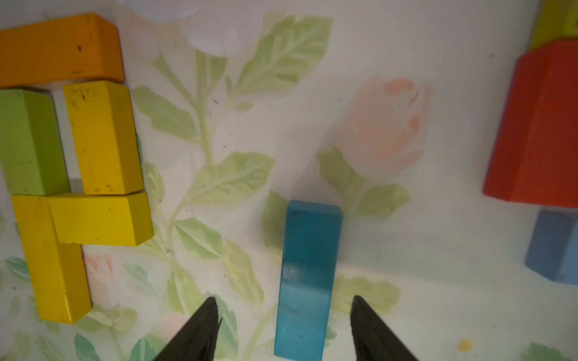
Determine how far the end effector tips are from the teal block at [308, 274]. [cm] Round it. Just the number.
2
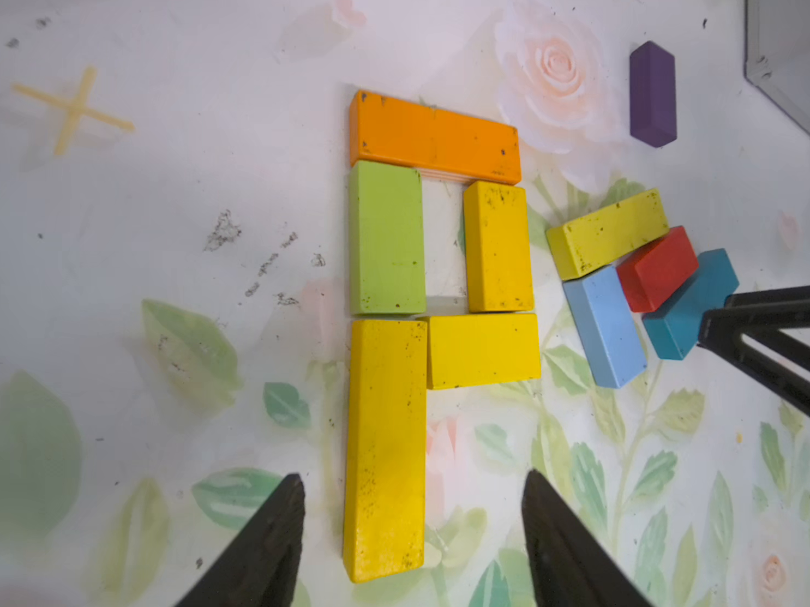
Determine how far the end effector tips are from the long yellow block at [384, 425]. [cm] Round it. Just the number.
5
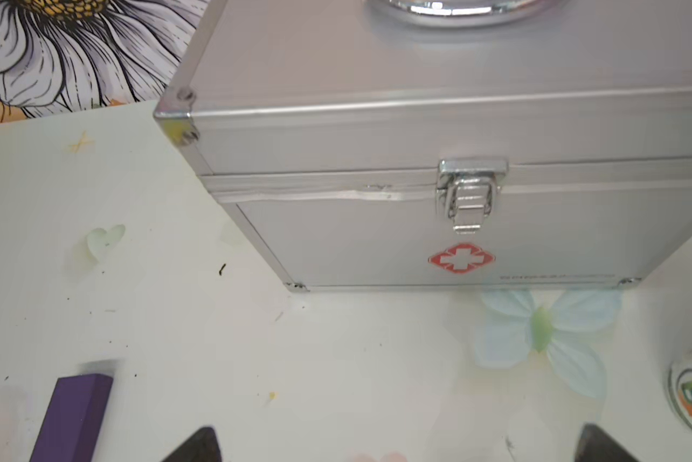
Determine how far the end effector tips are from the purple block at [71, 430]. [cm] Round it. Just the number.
26
